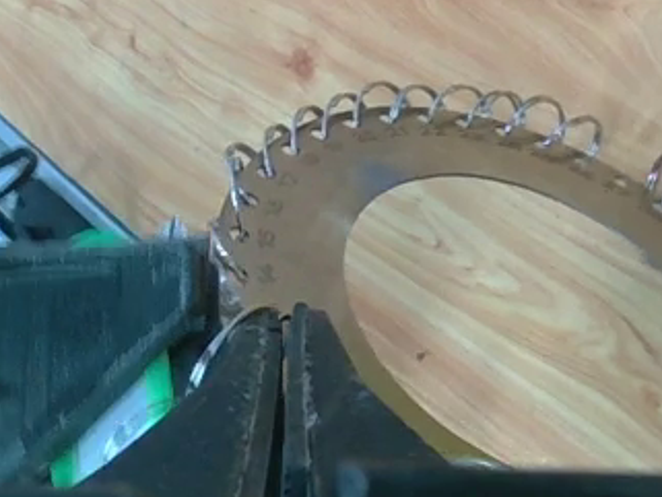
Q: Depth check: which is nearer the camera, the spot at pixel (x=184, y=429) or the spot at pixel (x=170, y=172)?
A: spot at pixel (x=184, y=429)
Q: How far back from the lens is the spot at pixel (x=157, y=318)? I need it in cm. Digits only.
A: 13.8
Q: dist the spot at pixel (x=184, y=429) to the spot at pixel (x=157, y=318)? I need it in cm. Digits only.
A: 5.1
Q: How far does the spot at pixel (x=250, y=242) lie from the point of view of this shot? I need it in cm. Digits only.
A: 17.1
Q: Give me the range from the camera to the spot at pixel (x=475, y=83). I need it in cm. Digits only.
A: 29.8
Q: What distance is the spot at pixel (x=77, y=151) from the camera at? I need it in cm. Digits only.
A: 48.8
